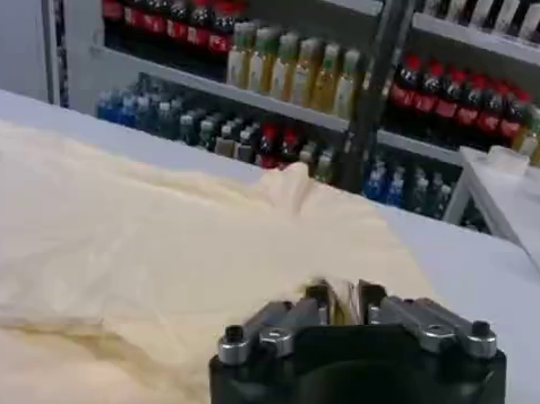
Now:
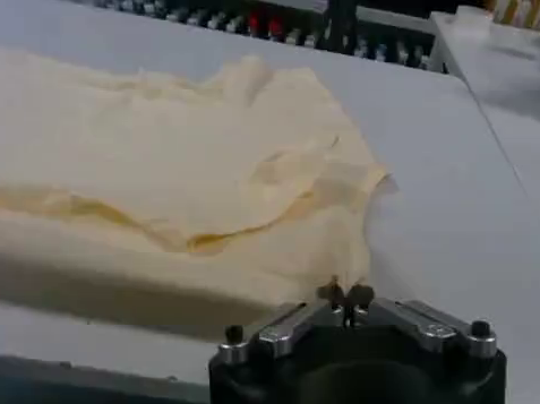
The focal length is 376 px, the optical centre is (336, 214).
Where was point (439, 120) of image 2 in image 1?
[516, 326]
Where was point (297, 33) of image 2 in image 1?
[312, 147]
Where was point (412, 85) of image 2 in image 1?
[465, 256]
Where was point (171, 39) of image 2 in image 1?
[159, 163]
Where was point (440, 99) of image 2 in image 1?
[505, 282]
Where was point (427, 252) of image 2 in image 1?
out of view
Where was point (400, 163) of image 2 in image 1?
out of view
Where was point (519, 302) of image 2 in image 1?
out of view
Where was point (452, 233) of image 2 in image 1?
out of view
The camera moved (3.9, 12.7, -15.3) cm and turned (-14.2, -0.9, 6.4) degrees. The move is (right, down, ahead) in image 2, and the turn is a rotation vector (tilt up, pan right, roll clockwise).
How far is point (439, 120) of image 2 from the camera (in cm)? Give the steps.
Match in image 1: (516, 326)
Lens distortion: small
With the camera's turn undone = (516, 326) rotated by (14.2, 0.9, -6.4) degrees = (523, 210)
Shift in y = 210 − 120 = 90 px
Pixels from centre = 210 − 214 = -4 px
Depth = (focal length × move down − pixels from centre × move ahead) / shift = (376 × 12.7 − (-4) × (-15.3)) / 90 = (4775.2 − 61.2) / 90 = 4714 / 90 = 52.4 cm
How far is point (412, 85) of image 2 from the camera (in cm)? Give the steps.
Match in image 1: (465, 256)
Lens distortion: small
With the camera's turn undone = (465, 256) rotated by (14.2, 0.9, -6.4) degrees = (471, 147)
Shift in y = 147 − 85 = 62 px
Pixels from centre = 147 − 214 = -67 px
Depth = (focal length × move down − pixels from centre × move ahead) / shift = (376 × 12.7 − (-67) × (-15.3)) / 62 = (4775.2 − 1025.1) / 62 = 3750.1 / 62 = 60.5 cm
